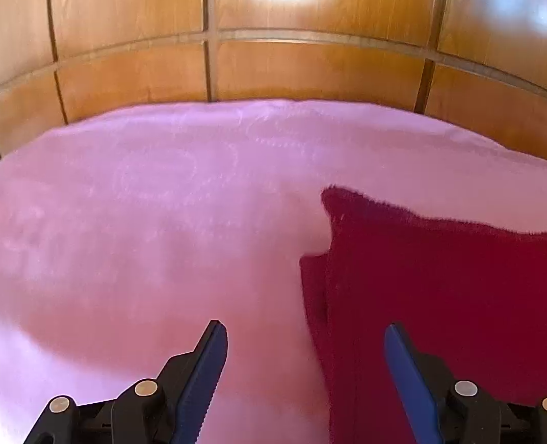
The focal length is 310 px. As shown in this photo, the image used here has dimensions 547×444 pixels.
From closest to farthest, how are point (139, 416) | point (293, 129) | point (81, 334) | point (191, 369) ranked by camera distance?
point (139, 416), point (191, 369), point (81, 334), point (293, 129)

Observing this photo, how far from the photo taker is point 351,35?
456 millimetres

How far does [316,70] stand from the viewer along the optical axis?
50.7 cm

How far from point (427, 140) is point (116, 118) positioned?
531 millimetres

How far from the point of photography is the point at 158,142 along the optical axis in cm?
41.5

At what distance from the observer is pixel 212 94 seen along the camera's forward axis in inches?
22.01

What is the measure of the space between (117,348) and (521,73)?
0.723m

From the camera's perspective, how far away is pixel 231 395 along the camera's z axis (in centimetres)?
17.1

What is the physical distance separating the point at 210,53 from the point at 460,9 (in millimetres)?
451

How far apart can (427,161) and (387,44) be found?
238mm

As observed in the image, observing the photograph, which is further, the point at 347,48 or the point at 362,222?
the point at 347,48

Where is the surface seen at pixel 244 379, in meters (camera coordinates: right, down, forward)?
(-0.020, 0.098, 0.180)

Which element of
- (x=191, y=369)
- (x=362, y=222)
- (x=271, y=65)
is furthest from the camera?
(x=271, y=65)

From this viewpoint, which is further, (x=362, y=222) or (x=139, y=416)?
(x=362, y=222)

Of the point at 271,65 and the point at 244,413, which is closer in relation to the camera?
the point at 244,413

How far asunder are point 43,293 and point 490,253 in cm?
40.2

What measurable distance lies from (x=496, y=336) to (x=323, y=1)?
52.6cm

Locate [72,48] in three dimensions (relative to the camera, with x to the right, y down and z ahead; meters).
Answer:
(-0.445, -0.381, 0.498)

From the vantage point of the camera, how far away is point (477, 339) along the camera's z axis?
7.01 inches

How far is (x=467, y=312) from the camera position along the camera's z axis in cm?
19.5

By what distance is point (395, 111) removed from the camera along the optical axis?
49.4cm

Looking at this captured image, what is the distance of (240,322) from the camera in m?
0.212

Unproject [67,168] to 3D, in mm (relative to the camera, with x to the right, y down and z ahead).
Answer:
(-293, -80, 369)
